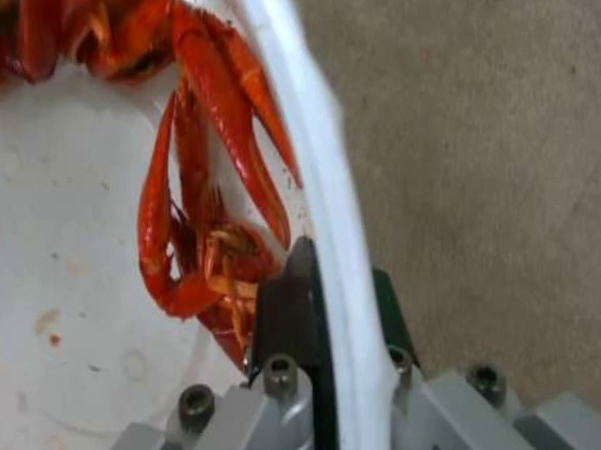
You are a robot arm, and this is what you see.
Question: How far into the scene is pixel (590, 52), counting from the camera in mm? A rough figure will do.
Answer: 607 millimeters

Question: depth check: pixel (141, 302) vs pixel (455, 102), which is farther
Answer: Pixel (455, 102)

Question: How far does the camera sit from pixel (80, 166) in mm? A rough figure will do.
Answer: 184 millimeters

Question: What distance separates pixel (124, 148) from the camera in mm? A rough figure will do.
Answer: 181 millimeters

